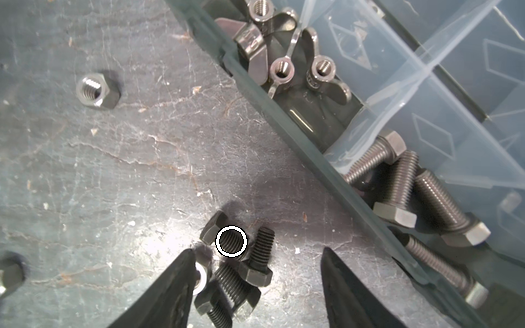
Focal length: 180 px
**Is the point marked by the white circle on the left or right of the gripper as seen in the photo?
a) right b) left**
b) left

